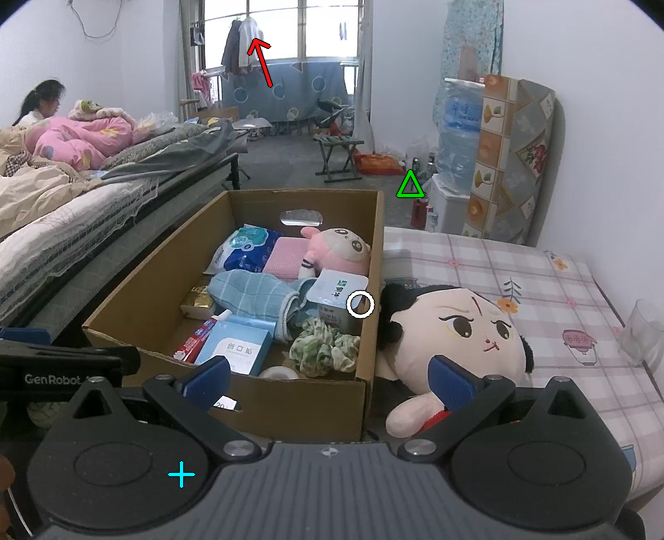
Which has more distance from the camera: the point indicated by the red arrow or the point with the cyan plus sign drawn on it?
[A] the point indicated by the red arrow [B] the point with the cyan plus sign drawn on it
[A]
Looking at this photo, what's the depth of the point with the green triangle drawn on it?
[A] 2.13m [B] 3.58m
[A]
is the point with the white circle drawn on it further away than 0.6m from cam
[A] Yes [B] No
[B]
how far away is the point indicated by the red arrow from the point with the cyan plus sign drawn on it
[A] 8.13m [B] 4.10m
[B]
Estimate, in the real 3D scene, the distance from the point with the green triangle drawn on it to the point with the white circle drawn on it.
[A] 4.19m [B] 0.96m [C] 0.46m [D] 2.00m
[D]
